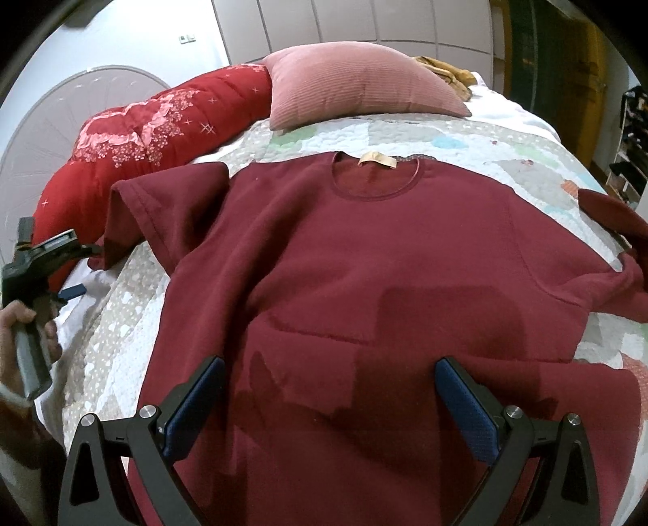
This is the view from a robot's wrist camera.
camera distance: the spot at pixel 158,190 less than the spot at pixel 286,493? (yes/no) no
Range to the spot at pixel 279,455? Answer in mm. A rough figure will do. 106 millimeters
From where this photo was taken, how far away is the spot at pixel 521,244? Answer in mm. A rough figure will do. 161 millimeters
Which lies at the greater depth: the spot at pixel 346,251 or the spot at pixel 362,343? the spot at pixel 346,251
Between the spot at pixel 286,493 and the spot at pixel 257,334, how far is it? Answer in mm. A rough figure will do. 95 millimeters
In this image, is the spot at pixel 257,334 over 300 millimeters away from the camera? (yes/no) no
How far is it from the spot at pixel 362,343 over to the spot at pixel 279,455? Answer in mm. A rough figure will do. 78 millimeters
